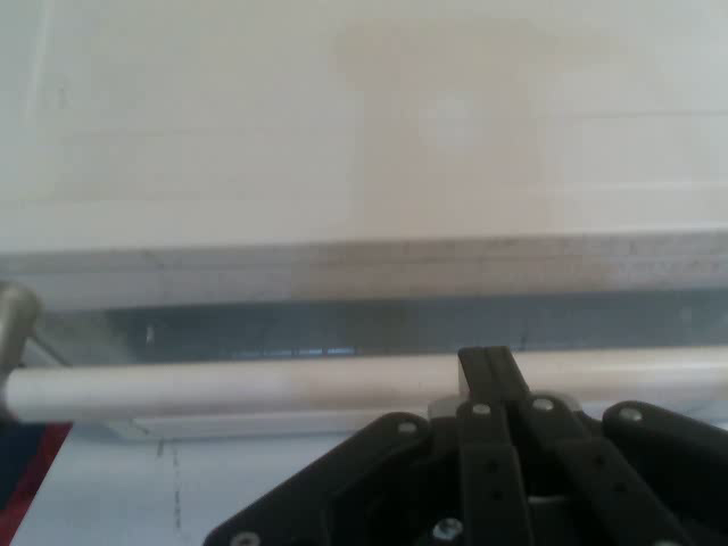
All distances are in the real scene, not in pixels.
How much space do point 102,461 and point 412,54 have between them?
383mm

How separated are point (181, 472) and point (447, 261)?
1.085 ft

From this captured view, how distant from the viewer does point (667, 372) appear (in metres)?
0.248

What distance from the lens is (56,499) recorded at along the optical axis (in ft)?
1.638

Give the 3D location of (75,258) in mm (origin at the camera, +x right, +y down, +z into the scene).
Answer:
(-108, -5, 259)

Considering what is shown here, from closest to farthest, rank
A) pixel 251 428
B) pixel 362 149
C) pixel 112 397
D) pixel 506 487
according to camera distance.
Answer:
pixel 506 487 → pixel 112 397 → pixel 362 149 → pixel 251 428

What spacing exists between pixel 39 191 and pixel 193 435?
0.267 m

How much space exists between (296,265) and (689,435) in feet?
0.546

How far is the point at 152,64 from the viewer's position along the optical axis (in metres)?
0.294

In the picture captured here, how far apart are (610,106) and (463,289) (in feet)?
0.313

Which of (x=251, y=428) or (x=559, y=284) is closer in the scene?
(x=559, y=284)

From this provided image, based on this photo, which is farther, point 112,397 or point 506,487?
point 112,397

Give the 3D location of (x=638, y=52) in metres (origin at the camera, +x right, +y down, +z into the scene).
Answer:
(0.116, -0.093, 0.295)

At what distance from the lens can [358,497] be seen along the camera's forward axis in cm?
11.6

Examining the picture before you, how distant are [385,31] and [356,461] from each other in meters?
0.227

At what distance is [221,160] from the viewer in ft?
0.893

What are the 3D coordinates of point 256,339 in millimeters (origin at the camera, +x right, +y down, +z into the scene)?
(-83, 52, 530)

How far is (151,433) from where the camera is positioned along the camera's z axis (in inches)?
19.09

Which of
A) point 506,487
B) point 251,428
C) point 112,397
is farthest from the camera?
point 251,428

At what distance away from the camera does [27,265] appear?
0.261m

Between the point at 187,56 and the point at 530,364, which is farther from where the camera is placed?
the point at 187,56

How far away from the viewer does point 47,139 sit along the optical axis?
277mm

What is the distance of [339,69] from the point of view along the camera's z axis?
0.292 meters
